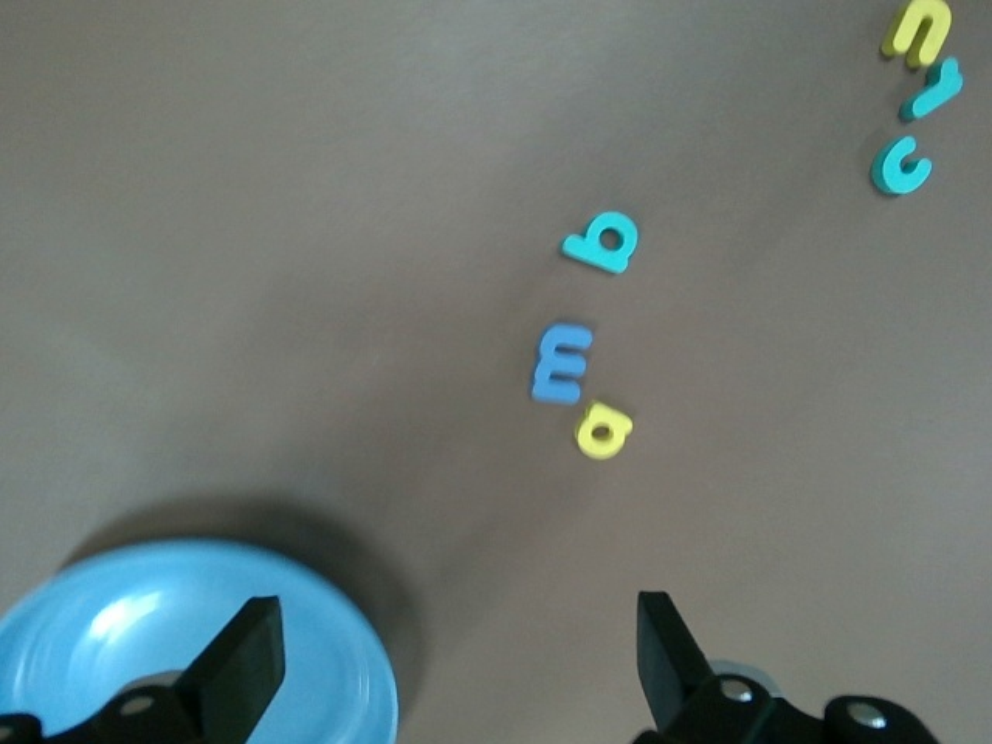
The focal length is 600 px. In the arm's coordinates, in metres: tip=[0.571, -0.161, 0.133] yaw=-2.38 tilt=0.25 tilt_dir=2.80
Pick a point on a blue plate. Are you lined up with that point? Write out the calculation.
Blue plate: pixel (140, 636)
Going straight down, the gripper lands at: (446, 422)
Error right in the picture: about -0.159 m
Error up in the picture: about -0.103 m
Picture right, in the arm's axes = (cos(yaw), sin(yaw)) = (cos(-2.38), sin(-2.38)) = (-0.724, -0.690)
Picture up, in the arm's axes = (-sin(yaw), cos(yaw)) = (0.690, -0.724)
Move = error right * picture right + error up * picture up = -0.159 * (-0.724, -0.690) + (-0.103) * (0.690, -0.724) = (0.044, 0.184) m
Goal = tip + move = (0.571, -0.161) + (0.044, 0.184) = (0.615, 0.023) m
Distance to move = sqrt(0.044^2 + 0.184^2) = 0.189 m
Lined up (within 0.02 m)? 0.189 >= 0.02, so no
